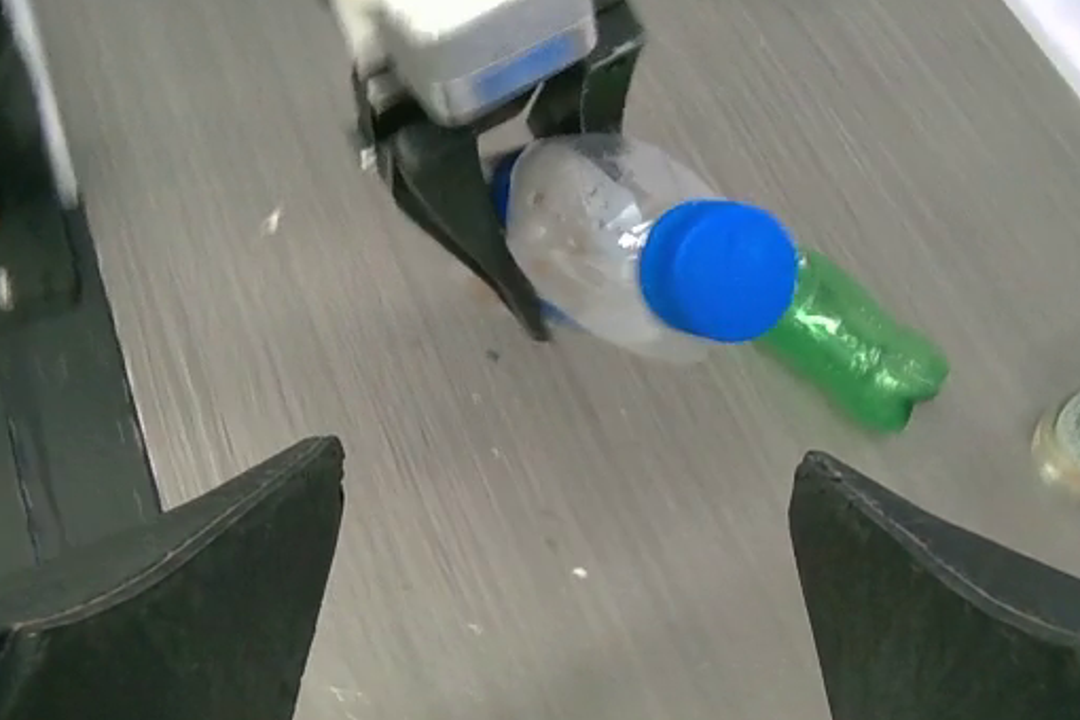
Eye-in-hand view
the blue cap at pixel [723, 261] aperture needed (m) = 0.036
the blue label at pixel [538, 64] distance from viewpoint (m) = 0.183
